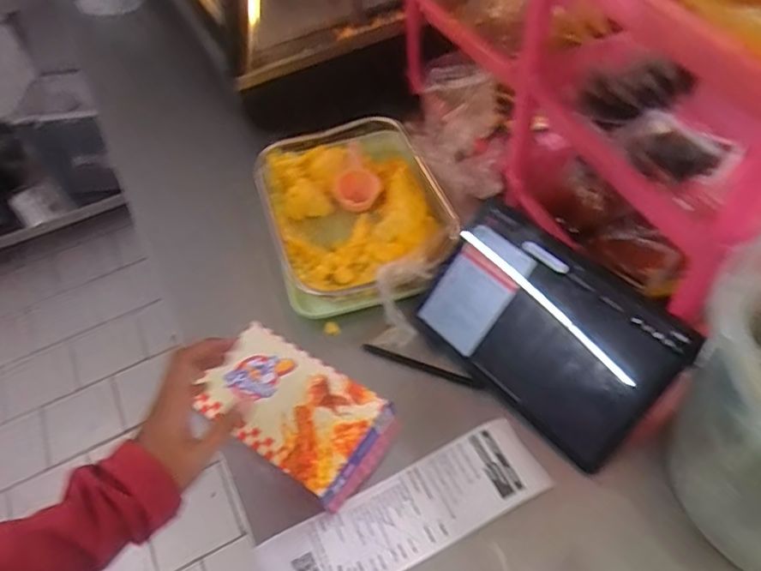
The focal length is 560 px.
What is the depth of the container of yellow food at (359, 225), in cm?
74.6
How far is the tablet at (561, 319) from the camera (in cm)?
56.6
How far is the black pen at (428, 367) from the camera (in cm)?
62.6
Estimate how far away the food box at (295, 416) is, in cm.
56.3
